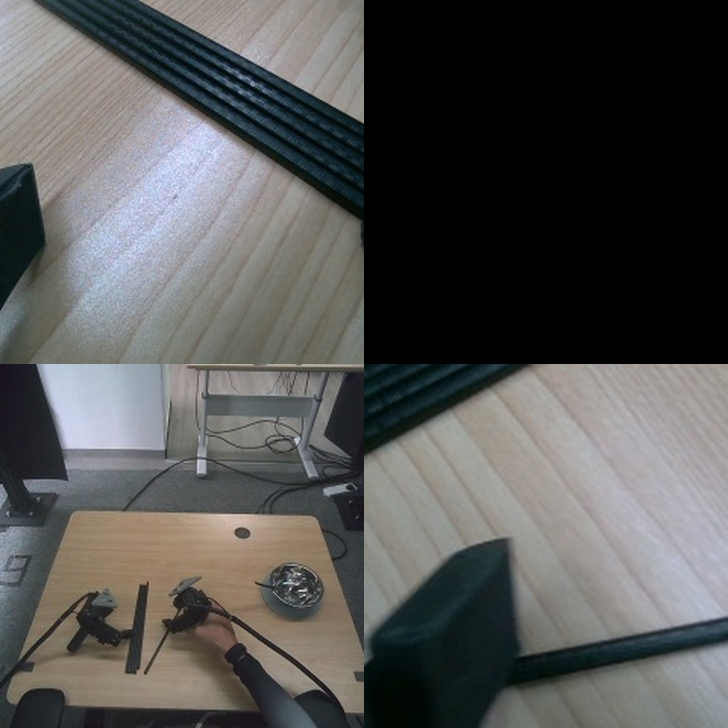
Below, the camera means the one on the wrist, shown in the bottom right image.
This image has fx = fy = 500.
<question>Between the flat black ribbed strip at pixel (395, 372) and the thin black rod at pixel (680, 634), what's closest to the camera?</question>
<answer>The thin black rod</answer>
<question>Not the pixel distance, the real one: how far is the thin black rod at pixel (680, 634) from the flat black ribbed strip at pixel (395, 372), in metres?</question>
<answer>Around 0.094 metres</answer>
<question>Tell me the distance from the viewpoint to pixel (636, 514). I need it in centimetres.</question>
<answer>Around 11.0 centimetres</answer>
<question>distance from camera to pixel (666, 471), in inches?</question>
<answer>Around 4.4 inches</answer>
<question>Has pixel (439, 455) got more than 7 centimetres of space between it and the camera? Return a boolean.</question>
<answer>True</answer>
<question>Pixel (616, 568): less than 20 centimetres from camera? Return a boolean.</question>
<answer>True</answer>
